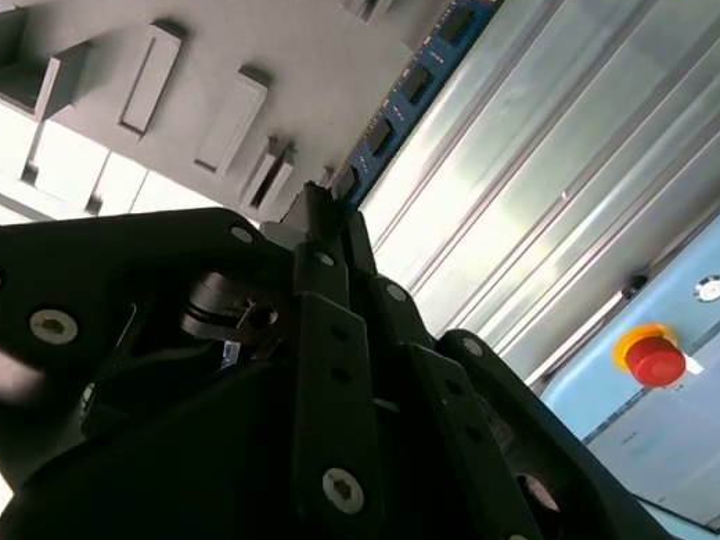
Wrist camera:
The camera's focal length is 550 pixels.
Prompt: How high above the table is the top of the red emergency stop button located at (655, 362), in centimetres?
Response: 5.7

